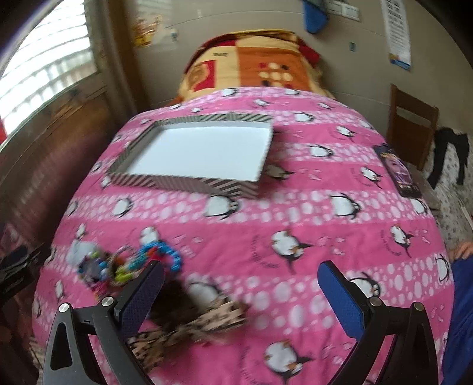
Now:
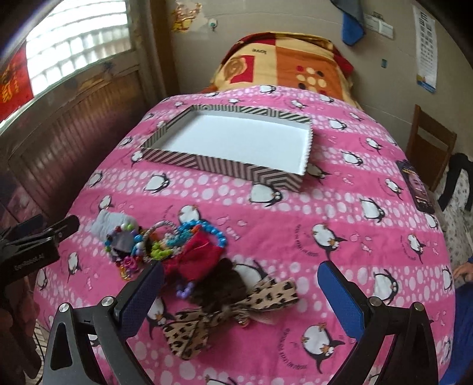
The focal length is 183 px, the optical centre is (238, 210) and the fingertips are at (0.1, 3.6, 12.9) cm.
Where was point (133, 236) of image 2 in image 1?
[98, 264]
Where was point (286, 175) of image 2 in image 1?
[239, 184]
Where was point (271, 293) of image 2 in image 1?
[218, 314]
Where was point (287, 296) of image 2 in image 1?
[233, 318]
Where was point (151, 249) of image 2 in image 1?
[116, 274]
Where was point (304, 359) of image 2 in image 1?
[268, 377]
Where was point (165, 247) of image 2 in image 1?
[127, 271]
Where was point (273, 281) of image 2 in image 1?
[226, 299]
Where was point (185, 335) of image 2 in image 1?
[146, 353]
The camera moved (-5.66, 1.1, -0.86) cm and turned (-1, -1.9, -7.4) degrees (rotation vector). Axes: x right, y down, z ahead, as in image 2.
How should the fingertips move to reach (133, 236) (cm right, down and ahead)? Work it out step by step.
Same point in image 1: (98, 264)
Lens distortion: too large to triangulate
Estimated depth ≈ 20.3 cm
Right of the camera ≈ -13.3 cm
Down from the camera ≈ 3.4 cm
From the fingertips = (right, down, depth) - fingertips = (-13.3, 3.4, 20.3) - (0.1, 3.6, 12.9) = (-13.4, -0.2, 7.4) cm
If I closed now, would that point be between the fingertips? no
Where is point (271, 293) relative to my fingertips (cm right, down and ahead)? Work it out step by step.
Same point in image 1: (218, 314)
Lens distortion: too large to triangulate
Estimated depth ≈ 16.0 cm
Right of the camera ≈ 3.2 cm
Down from the camera ≈ 7.9 cm
From the fingertips = (right, down, depth) - fingertips = (3.2, 7.9, 16.0) - (0.1, 3.6, 12.9) = (3.1, 4.3, 3.1) cm
If I closed now, would that point be between the fingertips? no
